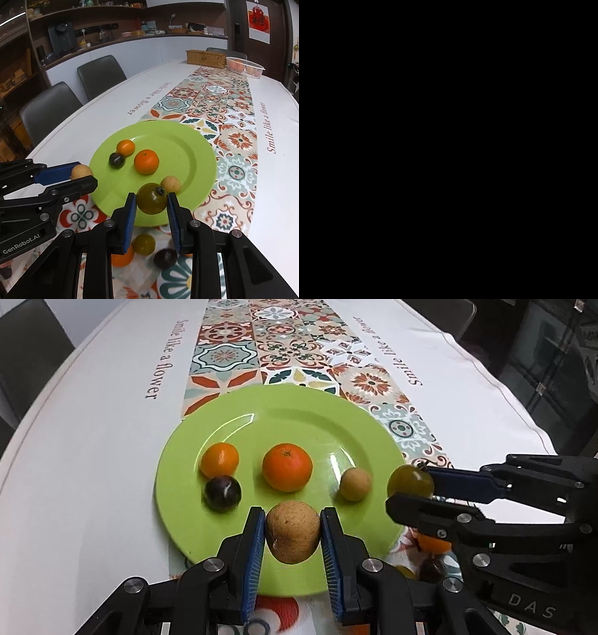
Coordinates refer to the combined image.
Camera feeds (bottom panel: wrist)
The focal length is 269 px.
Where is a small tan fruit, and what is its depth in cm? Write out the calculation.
Pixel: (355, 483)
Endpoints: (351, 503), (359, 468)
Span in pixels = √((359 - 351)² + (503 - 468)²) = 36 px
Actual span ≈ 2.8 cm
Depth = focal length · actual span / span in pixels = 269 · 2.8 / 36 = 20.9 cm
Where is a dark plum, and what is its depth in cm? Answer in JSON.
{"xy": [222, 493], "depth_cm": 19.2}
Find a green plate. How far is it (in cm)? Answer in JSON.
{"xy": [295, 421], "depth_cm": 27.8}
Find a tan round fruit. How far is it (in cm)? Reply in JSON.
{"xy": [293, 531], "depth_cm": 10.4}
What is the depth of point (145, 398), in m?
0.300
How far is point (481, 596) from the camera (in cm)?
6.6
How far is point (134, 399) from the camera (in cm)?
29.9
